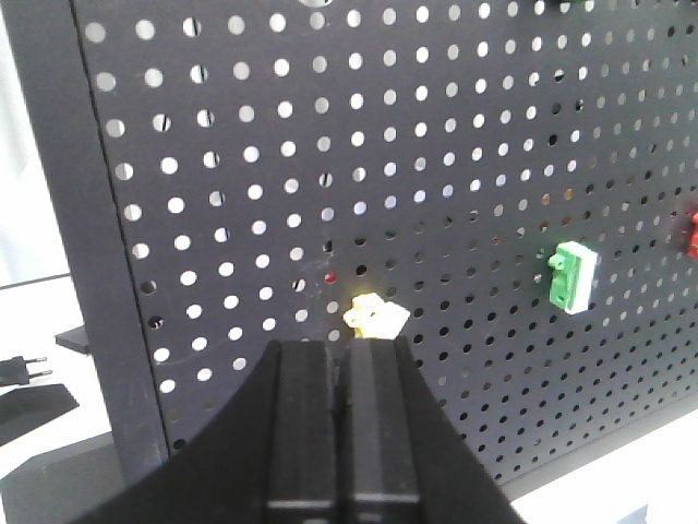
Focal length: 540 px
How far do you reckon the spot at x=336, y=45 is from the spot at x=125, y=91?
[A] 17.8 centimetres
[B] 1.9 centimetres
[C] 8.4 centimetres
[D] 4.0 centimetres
C
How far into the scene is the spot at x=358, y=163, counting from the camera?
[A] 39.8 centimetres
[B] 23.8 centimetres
B
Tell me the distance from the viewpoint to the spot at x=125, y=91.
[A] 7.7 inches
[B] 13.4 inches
A
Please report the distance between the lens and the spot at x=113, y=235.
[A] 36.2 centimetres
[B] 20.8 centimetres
B
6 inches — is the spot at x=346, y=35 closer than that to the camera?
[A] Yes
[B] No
B
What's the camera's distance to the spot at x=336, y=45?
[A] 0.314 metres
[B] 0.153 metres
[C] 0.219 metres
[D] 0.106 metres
C
